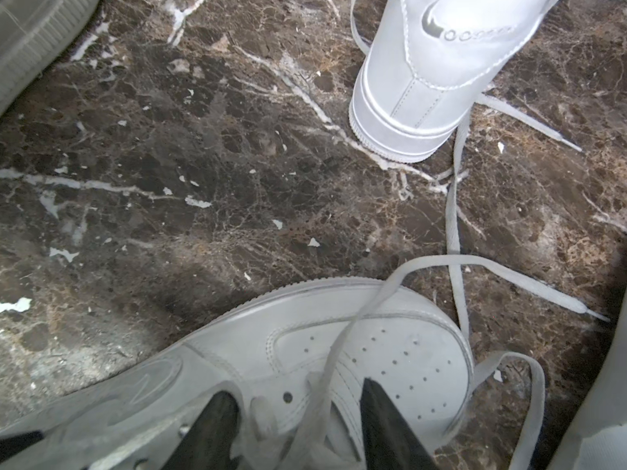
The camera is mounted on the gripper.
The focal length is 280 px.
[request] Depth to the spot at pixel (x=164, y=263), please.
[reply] Roughly 17.9 centimetres from the viewpoint.
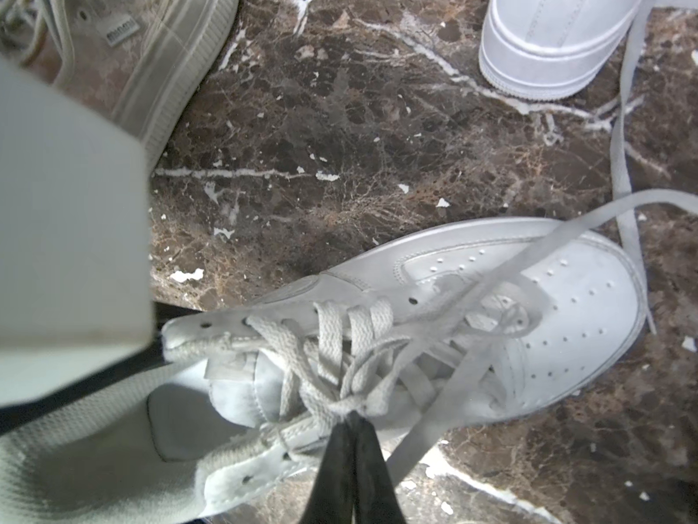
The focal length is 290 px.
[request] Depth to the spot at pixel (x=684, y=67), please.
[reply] Roughly 17.7 centimetres from the viewpoint.
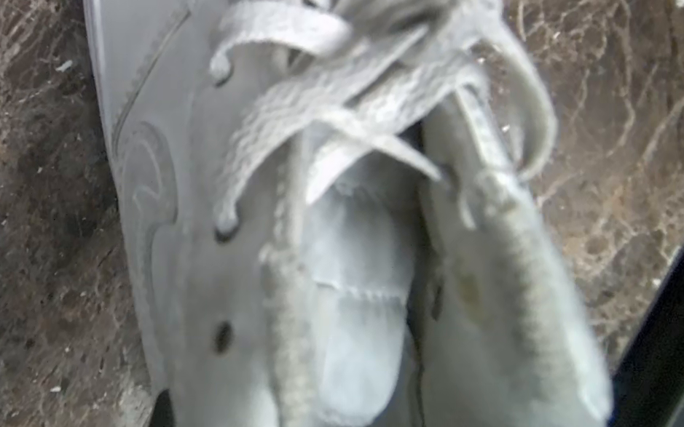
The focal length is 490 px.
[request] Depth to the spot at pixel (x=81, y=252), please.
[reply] Roughly 15.4 centimetres from the viewpoint.
